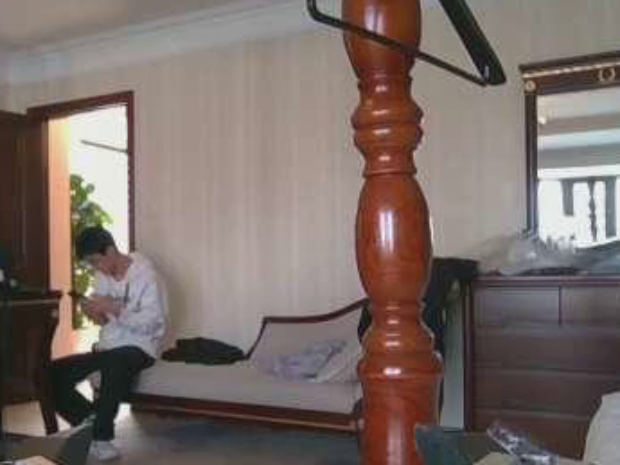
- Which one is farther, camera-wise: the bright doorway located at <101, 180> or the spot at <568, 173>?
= bright doorway located at <101, 180>
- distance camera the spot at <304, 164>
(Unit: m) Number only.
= 4.125
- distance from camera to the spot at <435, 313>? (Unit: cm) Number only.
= 296.7
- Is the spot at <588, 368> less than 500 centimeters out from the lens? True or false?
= true
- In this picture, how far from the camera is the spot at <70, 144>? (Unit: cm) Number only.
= 510.9
